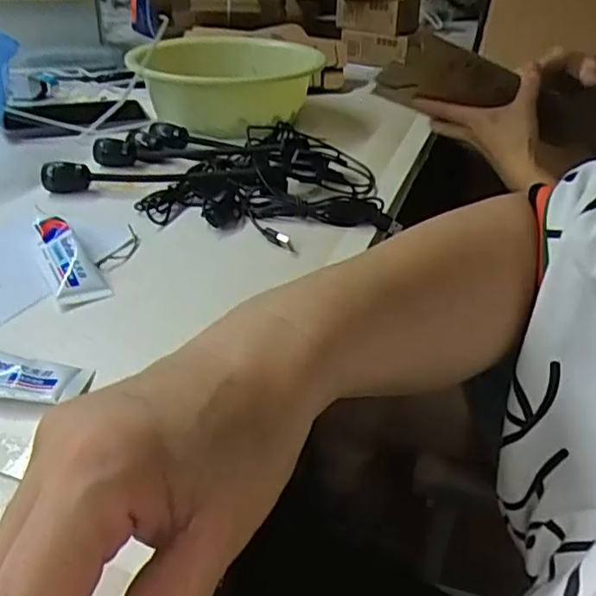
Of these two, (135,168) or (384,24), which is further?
(384,24)

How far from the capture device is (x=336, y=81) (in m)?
0.95

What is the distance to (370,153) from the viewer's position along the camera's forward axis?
0.83 m

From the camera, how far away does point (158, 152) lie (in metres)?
0.66

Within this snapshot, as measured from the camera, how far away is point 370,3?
3.465 ft

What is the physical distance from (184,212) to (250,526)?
1.398ft

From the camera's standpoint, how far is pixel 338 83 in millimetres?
951

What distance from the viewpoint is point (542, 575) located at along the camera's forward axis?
28.2cm

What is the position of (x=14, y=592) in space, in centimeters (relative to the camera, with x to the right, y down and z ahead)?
(-6.4, 6.7, 14.2)

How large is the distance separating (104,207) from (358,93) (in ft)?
1.67

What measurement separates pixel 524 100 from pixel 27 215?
480mm

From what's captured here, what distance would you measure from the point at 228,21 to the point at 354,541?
874 mm

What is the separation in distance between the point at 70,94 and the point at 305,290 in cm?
72.1

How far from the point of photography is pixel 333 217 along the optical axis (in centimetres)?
55.5

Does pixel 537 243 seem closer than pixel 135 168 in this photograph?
Yes

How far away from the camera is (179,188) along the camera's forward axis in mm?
576

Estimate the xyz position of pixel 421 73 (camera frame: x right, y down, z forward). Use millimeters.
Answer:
(125, -228, 637)

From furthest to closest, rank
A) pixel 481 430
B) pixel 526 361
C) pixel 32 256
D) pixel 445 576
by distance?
pixel 445 576, pixel 481 430, pixel 32 256, pixel 526 361

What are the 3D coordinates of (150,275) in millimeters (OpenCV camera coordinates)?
(-115, -18, 489)

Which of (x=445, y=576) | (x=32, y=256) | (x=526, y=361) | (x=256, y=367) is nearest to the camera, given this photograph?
(x=256, y=367)

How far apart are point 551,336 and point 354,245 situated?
258mm

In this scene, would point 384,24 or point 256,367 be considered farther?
point 384,24

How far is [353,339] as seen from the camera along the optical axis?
0.745ft
